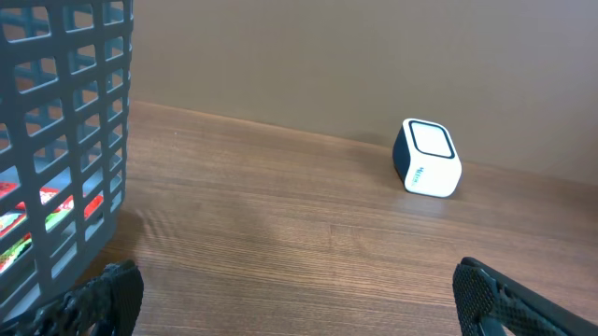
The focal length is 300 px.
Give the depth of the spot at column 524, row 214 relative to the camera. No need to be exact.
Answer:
0.51 m
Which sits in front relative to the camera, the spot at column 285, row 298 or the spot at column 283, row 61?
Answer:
the spot at column 285, row 298
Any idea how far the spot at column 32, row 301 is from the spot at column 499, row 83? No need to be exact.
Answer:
0.71 m
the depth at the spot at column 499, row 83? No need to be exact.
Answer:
0.57 m
